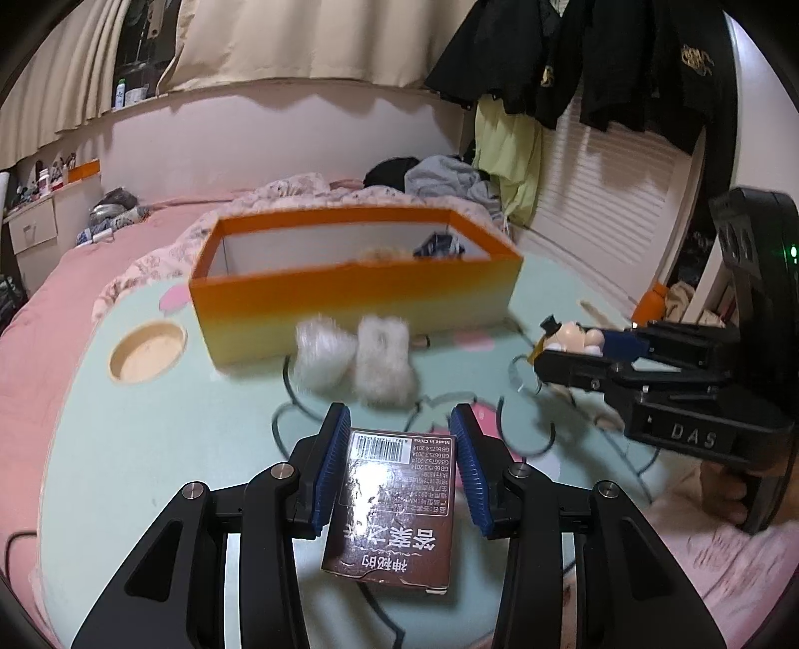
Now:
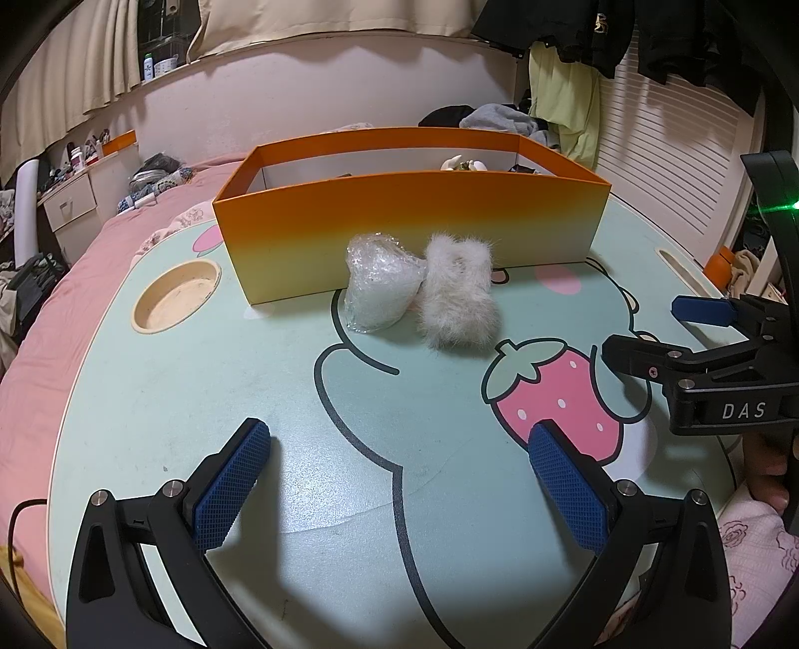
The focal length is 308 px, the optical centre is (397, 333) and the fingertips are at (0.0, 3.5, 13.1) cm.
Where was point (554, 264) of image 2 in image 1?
[472, 326]
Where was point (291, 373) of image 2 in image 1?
[252, 427]
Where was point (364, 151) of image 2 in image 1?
[313, 226]
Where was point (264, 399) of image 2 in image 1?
[231, 448]
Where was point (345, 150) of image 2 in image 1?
[296, 225]
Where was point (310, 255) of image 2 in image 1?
[266, 329]
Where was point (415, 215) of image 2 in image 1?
[351, 296]
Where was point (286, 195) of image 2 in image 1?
[249, 284]
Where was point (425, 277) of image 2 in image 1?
[356, 350]
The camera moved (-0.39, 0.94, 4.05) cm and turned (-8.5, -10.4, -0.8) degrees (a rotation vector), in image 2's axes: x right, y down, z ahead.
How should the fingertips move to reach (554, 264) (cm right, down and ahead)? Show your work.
In image 1: (472, 326)
Lens distortion: too large to triangulate
Depth ≈ 20.0 cm
Right of the camera ≈ 11.4 cm
Down from the camera ≈ -5.1 cm
Offset = (right, down, depth) − fingertips = (11.4, -5.1, 20.0) − (0.0, 3.5, 13.1) = (11.4, -8.6, 6.9) cm
Between the fingers? no
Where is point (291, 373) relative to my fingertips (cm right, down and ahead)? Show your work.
In image 1: (252, 427)
Lens distortion: too large to triangulate
Depth ≈ 13.6 cm
Right of the camera ≈ -4.9 cm
Down from the camera ≈ 1.8 cm
Offset = (right, down, depth) − fingertips = (-4.9, 1.8, 13.6) − (0.0, 3.5, 13.1) = (-4.9, -1.7, 0.5) cm
Between the fingers? maybe
